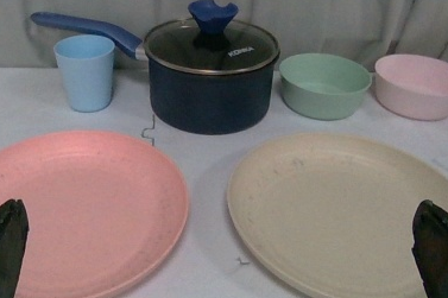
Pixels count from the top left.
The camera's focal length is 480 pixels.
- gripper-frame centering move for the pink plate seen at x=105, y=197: left: 7.1 cm; down: 25.0 cm
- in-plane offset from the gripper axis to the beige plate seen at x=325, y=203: right: 14.7 cm; down: 24.8 cm
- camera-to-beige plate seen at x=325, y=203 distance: 46.6 cm
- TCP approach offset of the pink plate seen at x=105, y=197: 28.9 cm
